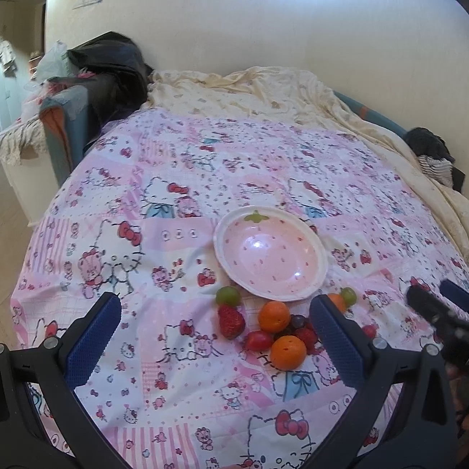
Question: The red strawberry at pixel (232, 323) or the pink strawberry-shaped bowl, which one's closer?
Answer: The red strawberry

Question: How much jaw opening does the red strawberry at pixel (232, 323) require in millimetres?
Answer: 30 mm

